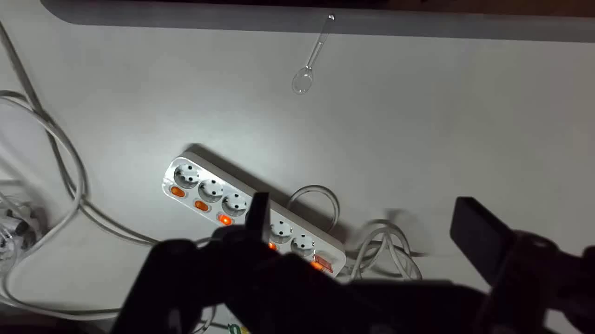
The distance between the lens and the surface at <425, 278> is 62.7 cm.
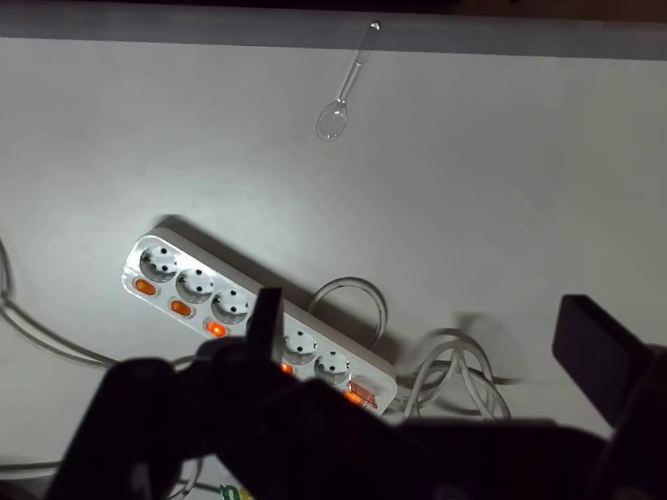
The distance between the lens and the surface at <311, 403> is 9.1 cm.
